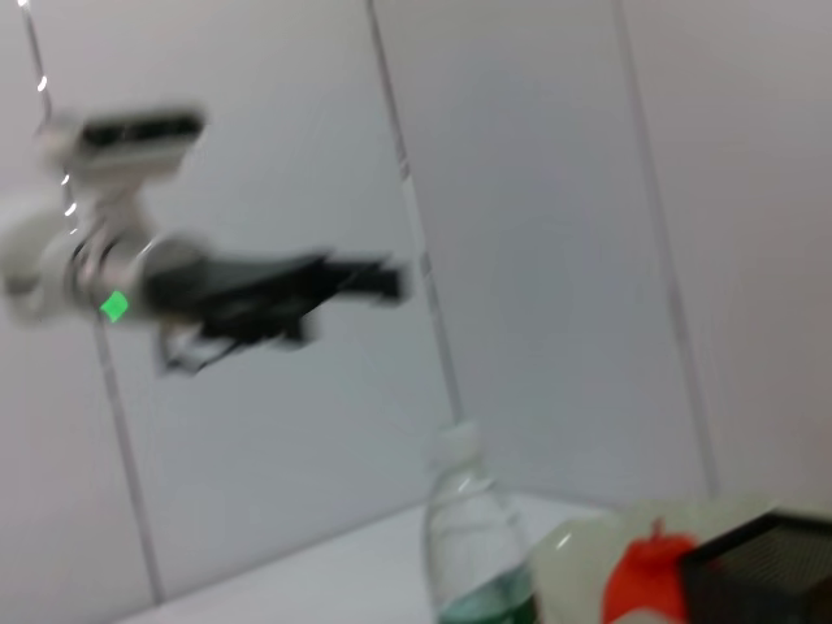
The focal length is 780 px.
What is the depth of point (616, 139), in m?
0.698
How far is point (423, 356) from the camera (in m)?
1.013
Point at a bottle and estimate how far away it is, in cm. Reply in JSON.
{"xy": [481, 584], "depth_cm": 42.3}
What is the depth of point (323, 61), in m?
0.974
